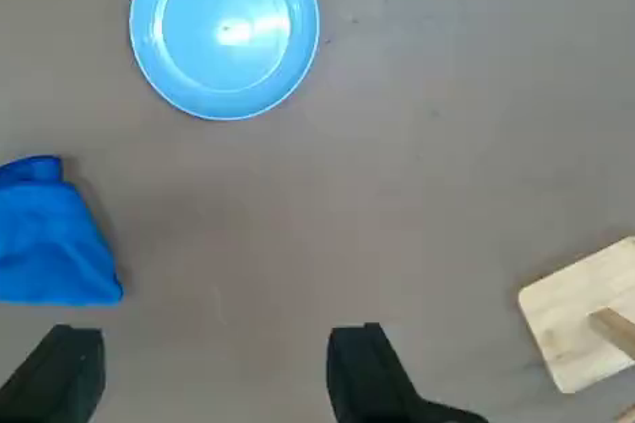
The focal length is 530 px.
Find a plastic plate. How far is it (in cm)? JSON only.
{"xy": [225, 22], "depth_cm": 56.3}
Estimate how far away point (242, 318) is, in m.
0.64
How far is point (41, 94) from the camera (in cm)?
58.1
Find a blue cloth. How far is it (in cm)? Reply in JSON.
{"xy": [42, 235], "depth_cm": 57.8}
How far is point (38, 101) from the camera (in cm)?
58.2
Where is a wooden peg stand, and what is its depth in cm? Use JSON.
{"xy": [603, 314], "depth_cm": 62.2}
